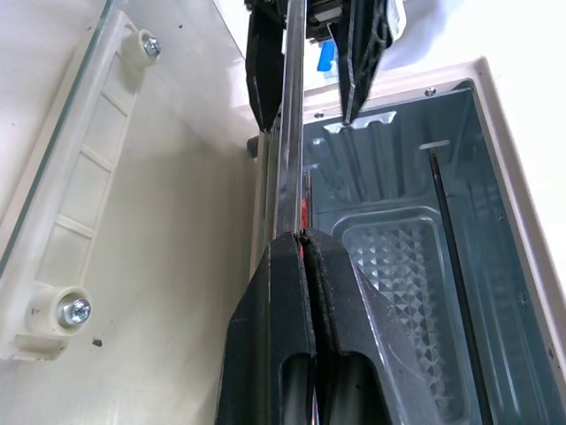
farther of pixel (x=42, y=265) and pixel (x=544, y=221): pixel (x=544, y=221)
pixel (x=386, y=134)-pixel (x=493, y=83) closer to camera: pixel (x=493, y=83)
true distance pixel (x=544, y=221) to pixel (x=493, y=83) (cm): 10
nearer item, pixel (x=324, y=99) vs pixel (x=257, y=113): pixel (x=257, y=113)
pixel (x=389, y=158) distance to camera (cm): 34
